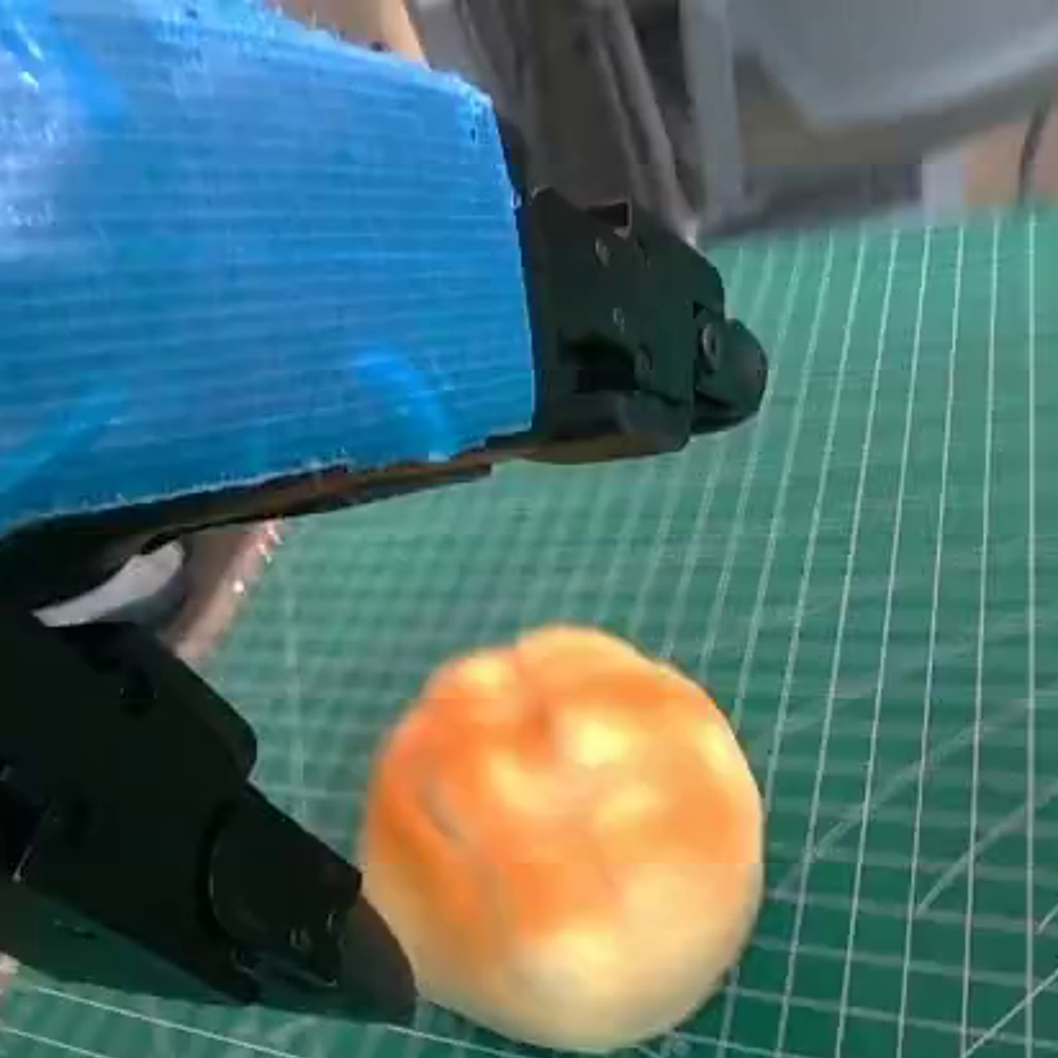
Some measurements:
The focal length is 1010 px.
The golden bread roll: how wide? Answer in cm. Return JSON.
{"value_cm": 7.1}

